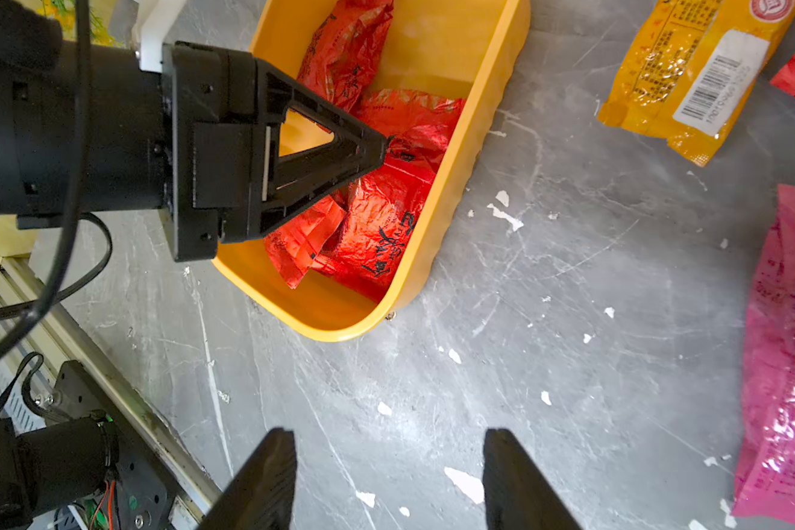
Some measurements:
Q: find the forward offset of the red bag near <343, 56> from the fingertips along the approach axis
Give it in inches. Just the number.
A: 8.6
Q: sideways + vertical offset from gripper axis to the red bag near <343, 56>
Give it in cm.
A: left by 2.7 / up by 5.8
